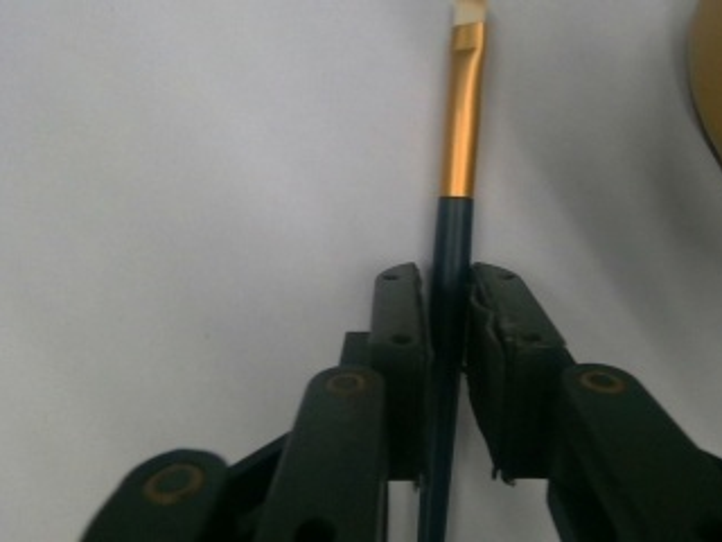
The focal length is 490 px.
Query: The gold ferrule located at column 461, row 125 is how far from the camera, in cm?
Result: 10.0 cm
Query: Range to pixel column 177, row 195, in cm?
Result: 11.3 cm
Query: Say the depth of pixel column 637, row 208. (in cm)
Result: 10.2 cm
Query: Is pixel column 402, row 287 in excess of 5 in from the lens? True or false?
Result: False
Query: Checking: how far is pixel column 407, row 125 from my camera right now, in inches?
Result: 4.2 in
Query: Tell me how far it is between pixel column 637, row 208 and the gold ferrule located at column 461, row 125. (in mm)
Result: 43 mm
